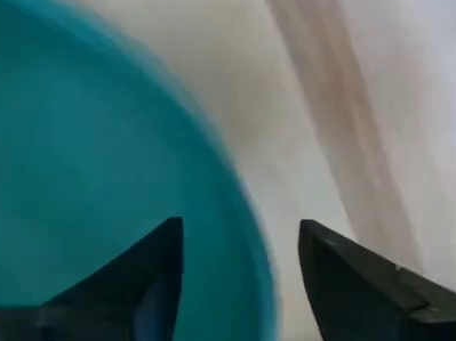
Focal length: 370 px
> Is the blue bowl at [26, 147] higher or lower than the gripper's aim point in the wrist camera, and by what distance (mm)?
11 millimetres up
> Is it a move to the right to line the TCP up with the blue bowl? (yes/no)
no
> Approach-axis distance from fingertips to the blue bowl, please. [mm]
52 millimetres
